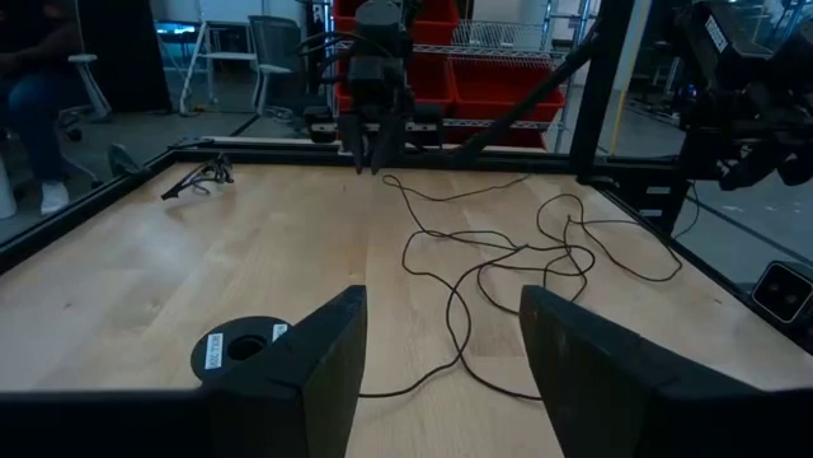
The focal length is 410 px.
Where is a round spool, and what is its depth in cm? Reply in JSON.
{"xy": [235, 341], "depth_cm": 28.3}
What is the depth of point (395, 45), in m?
0.541
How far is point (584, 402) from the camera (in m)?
0.075
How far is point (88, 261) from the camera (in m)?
0.422
